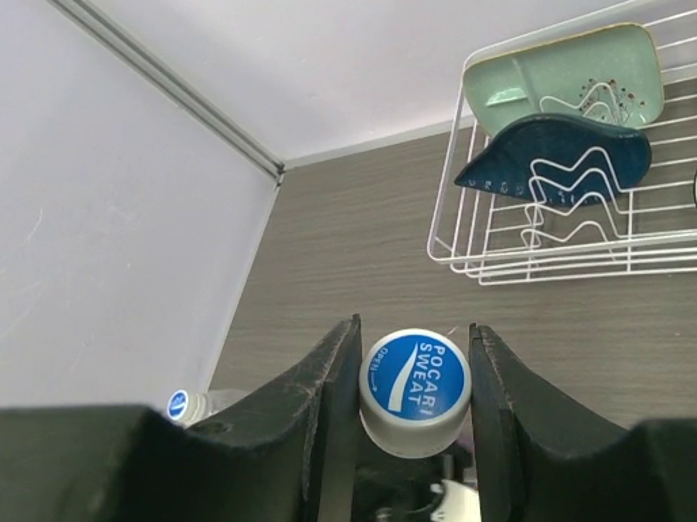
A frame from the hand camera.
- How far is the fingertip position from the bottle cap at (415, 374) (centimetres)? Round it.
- 2 cm.
